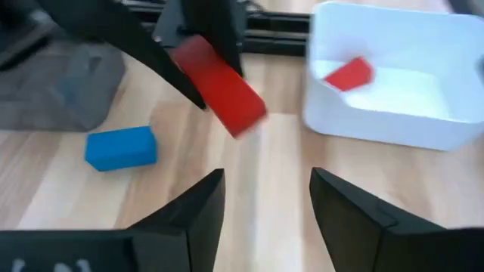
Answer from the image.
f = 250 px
- the blue block at x=121, y=147 lateral displacement relative to the gripper: Left 131 millimetres
- gripper aim correction toward the grey tray at x=61, y=83: Left 176 millimetres, then up 24 millimetres
- the white tray at x=393, y=83 L/R of the gripper: Right
- hand lateral shift for the held red block at x=219, y=85: Left 26 millimetres
- wrist-cam vertical offset from the tool axis to the white tray at x=393, y=83: Up 8 millimetres
- axial distance tip to the held red block at x=219, y=85: 54 millimetres
- forward reach from fingertips to the grey tray at x=61, y=83: 126 millimetres
